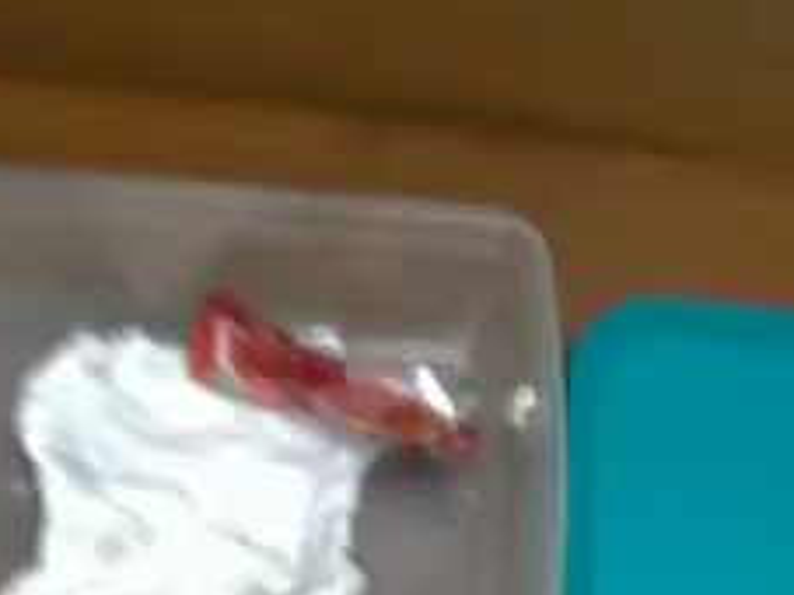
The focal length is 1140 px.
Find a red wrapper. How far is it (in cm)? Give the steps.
Pixel: (257, 362)
Endpoints: (196, 329), (424, 451)
Apparent span = sqrt((424 - 196)^2 + (451 - 329)^2) = 259 px
True span ≈ 11.4 cm
Distance from the camera = focal length * true span / apparent span = 1140 * 11.4 / 259 = 50.2 cm
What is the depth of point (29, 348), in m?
0.525
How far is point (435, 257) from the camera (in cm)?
48.1
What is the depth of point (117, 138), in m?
0.590
